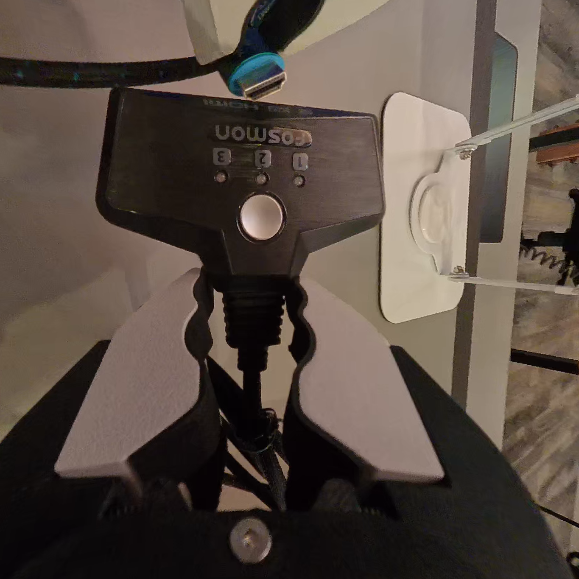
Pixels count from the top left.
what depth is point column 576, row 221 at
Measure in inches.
Point column 576, row 221 sits 60.4 inches from the camera.

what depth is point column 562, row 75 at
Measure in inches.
Point column 562, row 75 sits 102.5 inches from the camera.

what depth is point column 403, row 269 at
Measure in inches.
Point column 403, row 269 sits 15.0 inches from the camera.

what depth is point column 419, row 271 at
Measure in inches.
Point column 419, row 271 sits 15.7 inches from the camera.

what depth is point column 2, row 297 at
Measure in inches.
Point column 2, row 297 sits 6.3 inches from the camera.

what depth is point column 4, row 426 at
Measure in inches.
Point column 4, row 426 sits 6.4 inches from the camera.

